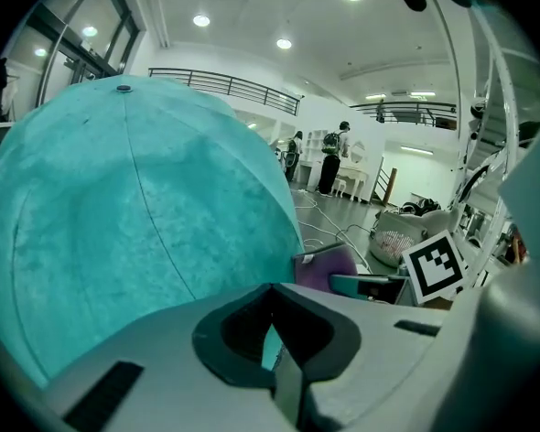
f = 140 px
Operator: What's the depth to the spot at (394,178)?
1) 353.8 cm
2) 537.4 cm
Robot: 1) 353.8 cm
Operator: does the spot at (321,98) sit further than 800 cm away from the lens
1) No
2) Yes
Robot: 1) No
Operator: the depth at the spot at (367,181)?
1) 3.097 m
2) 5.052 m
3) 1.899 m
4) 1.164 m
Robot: 1) 3.097 m
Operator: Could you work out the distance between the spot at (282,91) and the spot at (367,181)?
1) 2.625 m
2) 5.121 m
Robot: 2) 5.121 m
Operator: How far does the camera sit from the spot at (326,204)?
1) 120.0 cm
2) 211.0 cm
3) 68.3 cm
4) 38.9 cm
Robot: 2) 211.0 cm
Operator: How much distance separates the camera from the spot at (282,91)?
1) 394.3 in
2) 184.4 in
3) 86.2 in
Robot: 2) 184.4 in
